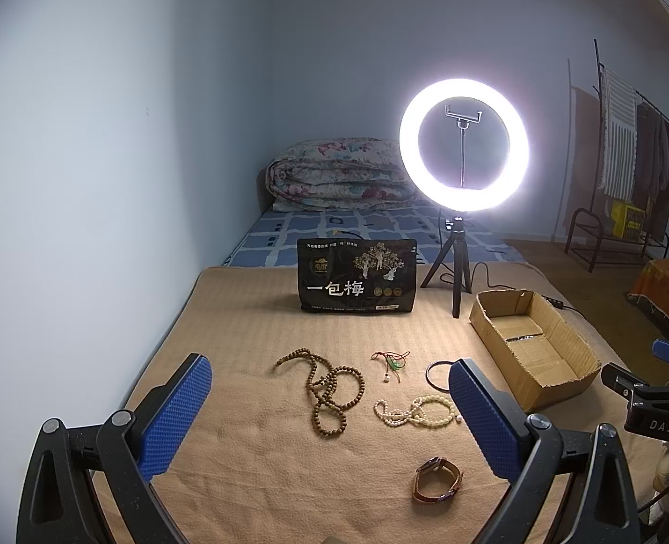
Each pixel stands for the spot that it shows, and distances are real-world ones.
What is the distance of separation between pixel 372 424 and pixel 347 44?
176.9cm

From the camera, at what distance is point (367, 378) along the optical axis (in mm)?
430

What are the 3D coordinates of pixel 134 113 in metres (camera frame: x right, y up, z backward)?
(-0.358, 0.288, -0.367)

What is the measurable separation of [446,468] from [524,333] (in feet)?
1.121

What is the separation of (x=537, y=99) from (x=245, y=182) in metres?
2.020

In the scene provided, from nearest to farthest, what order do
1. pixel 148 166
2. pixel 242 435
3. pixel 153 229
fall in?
pixel 242 435, pixel 148 166, pixel 153 229

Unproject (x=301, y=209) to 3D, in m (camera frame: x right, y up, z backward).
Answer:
(-0.148, 0.288, -1.293)

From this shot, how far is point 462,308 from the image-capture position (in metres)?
0.592

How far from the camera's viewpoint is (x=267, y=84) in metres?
1.259

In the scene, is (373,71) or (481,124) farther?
(373,71)

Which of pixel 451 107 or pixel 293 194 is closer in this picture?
pixel 451 107

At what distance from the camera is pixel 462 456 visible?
289 mm

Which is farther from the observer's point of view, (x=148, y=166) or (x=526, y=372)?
(x=148, y=166)

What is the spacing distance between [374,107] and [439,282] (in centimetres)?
123.9

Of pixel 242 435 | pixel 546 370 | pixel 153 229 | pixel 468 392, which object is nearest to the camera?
pixel 468 392

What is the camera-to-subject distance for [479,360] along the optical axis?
1.453ft

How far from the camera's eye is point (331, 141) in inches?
48.78

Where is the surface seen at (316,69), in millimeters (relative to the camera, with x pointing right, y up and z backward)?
(-94, 1148, -1341)

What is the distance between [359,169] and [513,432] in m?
1.281

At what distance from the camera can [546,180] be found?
1674 millimetres

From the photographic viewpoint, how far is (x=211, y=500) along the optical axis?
237 millimetres

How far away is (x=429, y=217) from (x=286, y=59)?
119.1 centimetres

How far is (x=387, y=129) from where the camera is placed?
1.523 metres
